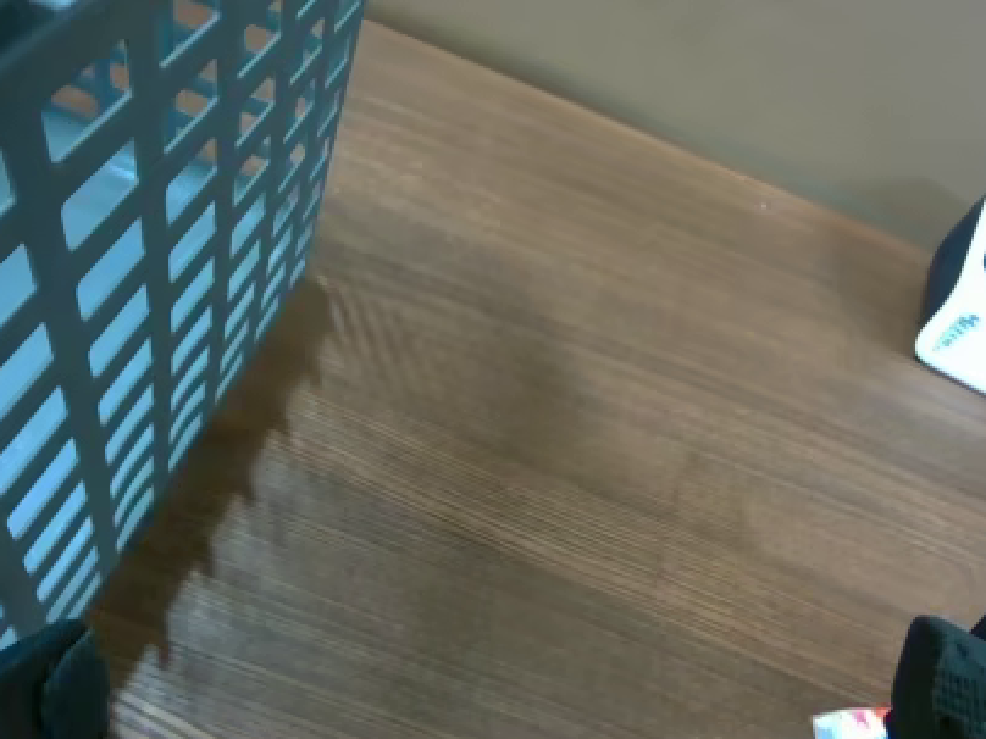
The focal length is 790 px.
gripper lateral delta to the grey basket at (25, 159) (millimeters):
left 78
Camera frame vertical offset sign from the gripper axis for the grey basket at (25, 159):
up
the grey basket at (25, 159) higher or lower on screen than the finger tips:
higher
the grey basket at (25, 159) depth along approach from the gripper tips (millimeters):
62
